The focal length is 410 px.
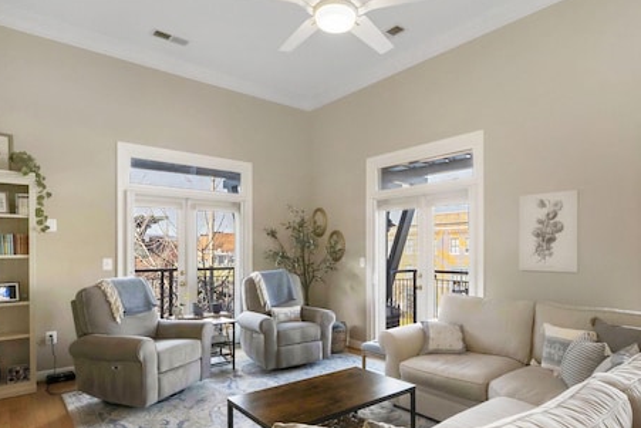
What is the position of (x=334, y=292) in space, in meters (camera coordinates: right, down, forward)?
(0.22, 1.13, 5.72)

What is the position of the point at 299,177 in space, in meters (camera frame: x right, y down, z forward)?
(-0.30, -0.53, 6.18)

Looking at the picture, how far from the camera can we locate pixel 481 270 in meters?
3.99

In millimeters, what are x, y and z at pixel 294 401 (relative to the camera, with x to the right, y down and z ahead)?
(-149, 1122, 2341)

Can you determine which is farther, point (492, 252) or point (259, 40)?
point (259, 40)

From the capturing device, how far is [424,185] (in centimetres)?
467

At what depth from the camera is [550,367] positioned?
2677mm

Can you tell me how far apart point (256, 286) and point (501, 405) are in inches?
123

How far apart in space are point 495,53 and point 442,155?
1098 millimetres

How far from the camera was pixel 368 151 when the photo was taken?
210 inches

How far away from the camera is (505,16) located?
155 inches

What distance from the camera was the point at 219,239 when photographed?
17.9 feet

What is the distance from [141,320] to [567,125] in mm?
4229

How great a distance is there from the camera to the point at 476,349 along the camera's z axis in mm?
3277

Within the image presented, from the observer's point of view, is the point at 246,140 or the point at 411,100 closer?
the point at 411,100

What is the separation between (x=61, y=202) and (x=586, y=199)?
494cm

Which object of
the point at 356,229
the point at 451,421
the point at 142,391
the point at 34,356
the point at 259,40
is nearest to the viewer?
the point at 451,421

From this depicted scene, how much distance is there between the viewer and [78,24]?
4.43m

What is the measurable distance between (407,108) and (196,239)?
10.0 ft

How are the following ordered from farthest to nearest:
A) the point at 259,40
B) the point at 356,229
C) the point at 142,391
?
the point at 356,229 → the point at 259,40 → the point at 142,391

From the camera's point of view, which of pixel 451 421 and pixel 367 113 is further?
pixel 367 113

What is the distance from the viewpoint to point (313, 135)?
6341mm

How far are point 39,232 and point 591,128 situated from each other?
5.14 metres
